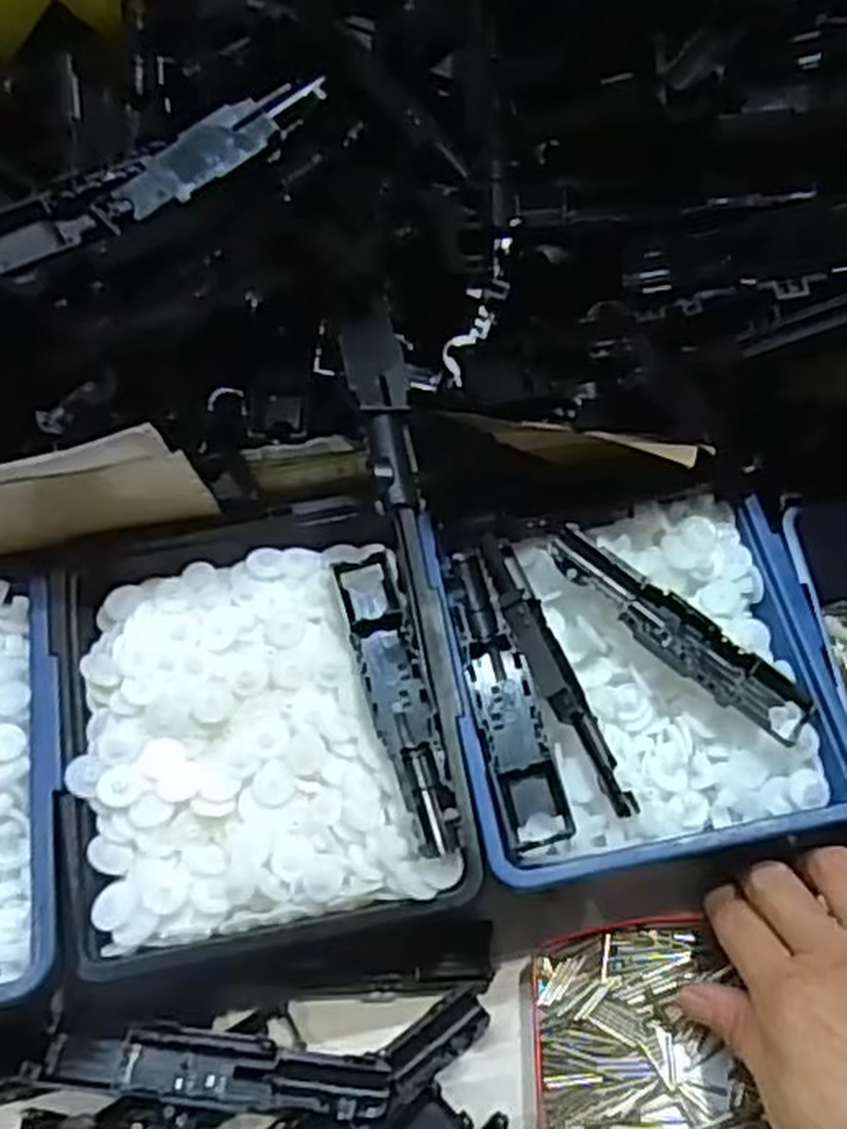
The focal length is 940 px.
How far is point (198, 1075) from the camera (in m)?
0.322
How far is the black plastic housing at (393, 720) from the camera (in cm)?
34.9
